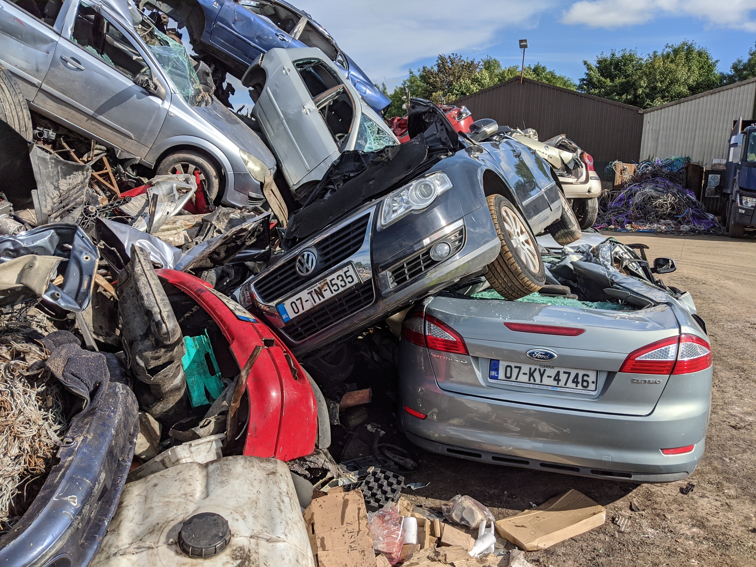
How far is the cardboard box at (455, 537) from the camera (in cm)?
265.8
